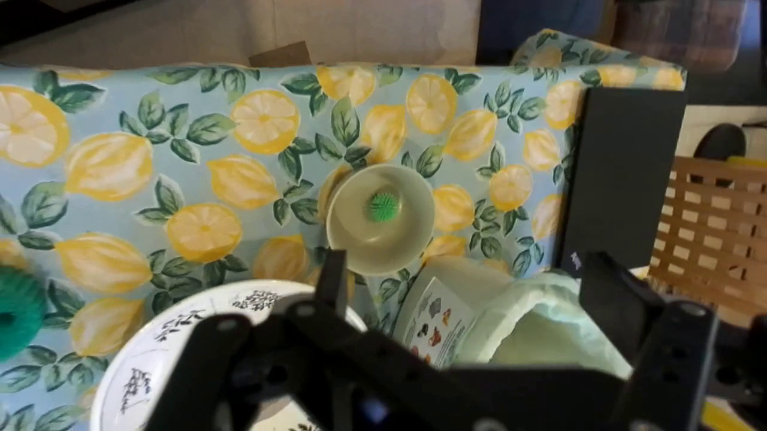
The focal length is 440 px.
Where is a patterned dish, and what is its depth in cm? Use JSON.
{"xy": [142, 366], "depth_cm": 50.9}
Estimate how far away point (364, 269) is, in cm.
57.1
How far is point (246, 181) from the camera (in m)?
0.527
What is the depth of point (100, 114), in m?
0.452
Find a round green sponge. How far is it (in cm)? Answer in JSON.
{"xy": [22, 294], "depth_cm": 43.7}
